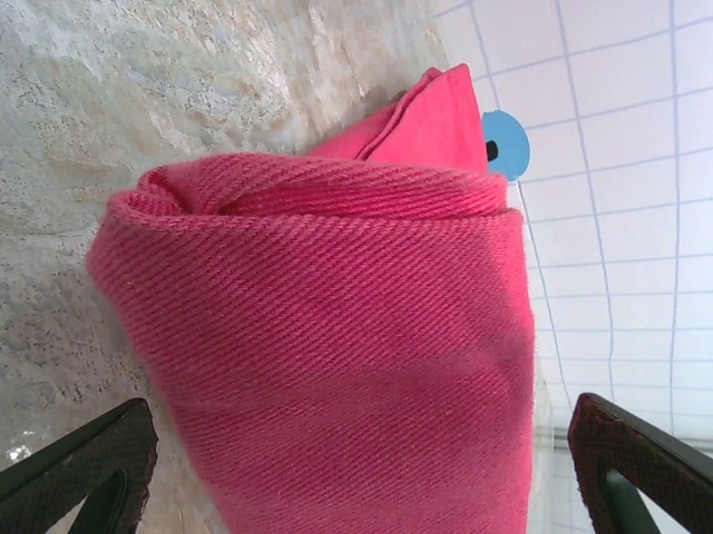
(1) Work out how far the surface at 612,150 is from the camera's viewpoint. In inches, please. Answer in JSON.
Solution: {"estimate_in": 18}
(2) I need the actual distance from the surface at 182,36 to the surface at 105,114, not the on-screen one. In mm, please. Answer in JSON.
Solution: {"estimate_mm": 48}
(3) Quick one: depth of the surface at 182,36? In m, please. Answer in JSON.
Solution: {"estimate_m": 0.15}
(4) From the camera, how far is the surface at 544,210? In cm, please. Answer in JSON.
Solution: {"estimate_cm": 53}
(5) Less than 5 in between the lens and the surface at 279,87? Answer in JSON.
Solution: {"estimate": false}
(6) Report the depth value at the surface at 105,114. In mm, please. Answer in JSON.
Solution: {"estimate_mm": 128}
